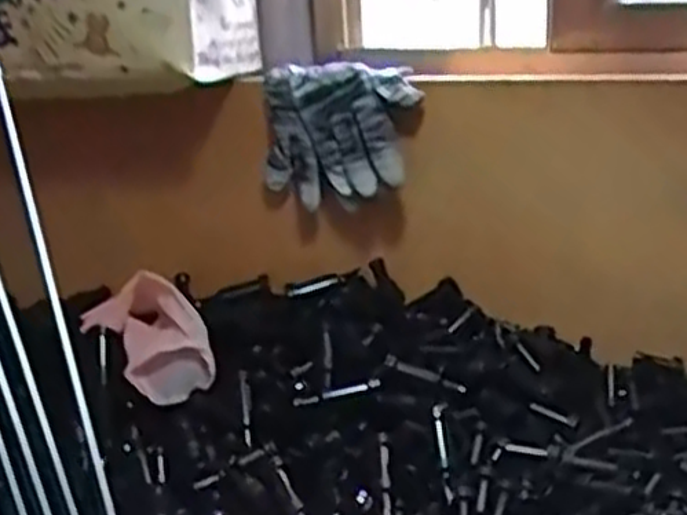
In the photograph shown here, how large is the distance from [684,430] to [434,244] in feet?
0.806

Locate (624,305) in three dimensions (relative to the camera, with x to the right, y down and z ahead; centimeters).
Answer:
(23.4, 4.0, 78.6)

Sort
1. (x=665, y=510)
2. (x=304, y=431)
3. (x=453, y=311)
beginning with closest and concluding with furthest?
1. (x=665, y=510)
2. (x=304, y=431)
3. (x=453, y=311)

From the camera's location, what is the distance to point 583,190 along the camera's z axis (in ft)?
2.488

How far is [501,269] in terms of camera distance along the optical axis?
784 mm

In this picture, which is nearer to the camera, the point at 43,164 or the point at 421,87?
the point at 421,87

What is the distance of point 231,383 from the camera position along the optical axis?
0.788 m

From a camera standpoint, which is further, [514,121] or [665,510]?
[514,121]

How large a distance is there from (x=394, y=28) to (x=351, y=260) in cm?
28.9

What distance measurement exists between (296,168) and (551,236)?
0.714 ft

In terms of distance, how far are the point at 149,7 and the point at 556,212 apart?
354 mm

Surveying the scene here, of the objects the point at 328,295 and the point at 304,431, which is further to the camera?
the point at 328,295

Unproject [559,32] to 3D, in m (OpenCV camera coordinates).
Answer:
(0.182, -0.190, 0.799)

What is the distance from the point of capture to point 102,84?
78.2 centimetres

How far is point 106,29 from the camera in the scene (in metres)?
0.720

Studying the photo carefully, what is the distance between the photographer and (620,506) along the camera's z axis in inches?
24.93

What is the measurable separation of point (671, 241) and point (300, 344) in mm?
316

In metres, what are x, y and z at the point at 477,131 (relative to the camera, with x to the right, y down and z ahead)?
(0.105, -0.099, 0.748)

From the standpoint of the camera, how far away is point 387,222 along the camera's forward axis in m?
0.793

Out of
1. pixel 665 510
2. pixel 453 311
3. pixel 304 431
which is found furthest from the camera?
pixel 453 311

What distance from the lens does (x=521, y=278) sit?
0.784 metres

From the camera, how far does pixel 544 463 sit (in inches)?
26.16

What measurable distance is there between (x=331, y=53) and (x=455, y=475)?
0.405 metres
